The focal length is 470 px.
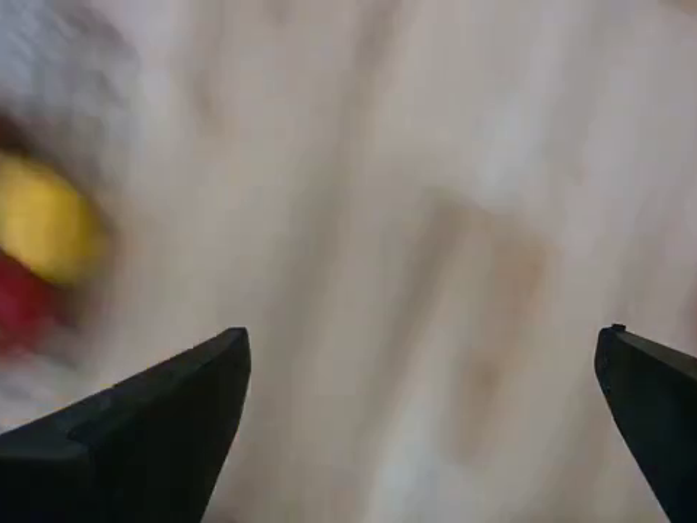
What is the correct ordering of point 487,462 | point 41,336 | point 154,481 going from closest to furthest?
point 154,481 < point 487,462 < point 41,336

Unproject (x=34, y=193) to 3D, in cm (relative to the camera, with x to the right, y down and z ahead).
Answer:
(-19.3, -4.2, 30.2)

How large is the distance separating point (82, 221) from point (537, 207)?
28.9 cm

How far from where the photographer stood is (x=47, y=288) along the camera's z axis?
0.311 meters

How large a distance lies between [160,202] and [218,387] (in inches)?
10.59

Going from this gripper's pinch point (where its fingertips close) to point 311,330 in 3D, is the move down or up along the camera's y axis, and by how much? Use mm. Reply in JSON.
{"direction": "down", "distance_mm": 26}

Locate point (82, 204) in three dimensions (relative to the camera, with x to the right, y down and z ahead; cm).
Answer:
(-17.3, -3.7, 31.9)

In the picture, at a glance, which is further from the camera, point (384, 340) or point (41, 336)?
point (41, 336)

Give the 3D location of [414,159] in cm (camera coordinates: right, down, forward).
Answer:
(4.2, -6.4, 29.2)

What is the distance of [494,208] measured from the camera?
28.5 centimetres

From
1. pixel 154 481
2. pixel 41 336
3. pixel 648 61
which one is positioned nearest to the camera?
pixel 154 481

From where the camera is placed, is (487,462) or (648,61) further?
(487,462)

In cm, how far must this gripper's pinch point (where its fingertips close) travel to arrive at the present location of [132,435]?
6.4

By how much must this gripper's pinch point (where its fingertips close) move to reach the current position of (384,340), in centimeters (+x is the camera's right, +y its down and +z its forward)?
(0.6, 3.2, 20.1)

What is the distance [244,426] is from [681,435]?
0.303 metres

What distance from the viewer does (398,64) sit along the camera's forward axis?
28.8 cm

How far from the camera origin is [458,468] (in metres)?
0.308

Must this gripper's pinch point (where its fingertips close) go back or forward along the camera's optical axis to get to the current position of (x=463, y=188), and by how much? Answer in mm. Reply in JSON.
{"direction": "forward", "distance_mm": 180}

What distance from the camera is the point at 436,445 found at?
1.014 feet

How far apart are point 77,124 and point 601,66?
1.123 feet

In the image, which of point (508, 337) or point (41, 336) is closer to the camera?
point (508, 337)

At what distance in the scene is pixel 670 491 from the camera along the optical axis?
7.9 centimetres

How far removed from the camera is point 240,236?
32.2 cm

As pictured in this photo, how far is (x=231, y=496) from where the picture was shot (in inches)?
13.56

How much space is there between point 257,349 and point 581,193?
0.763ft

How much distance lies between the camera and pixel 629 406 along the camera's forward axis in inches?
3.54

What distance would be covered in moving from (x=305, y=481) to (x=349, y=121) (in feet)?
0.811
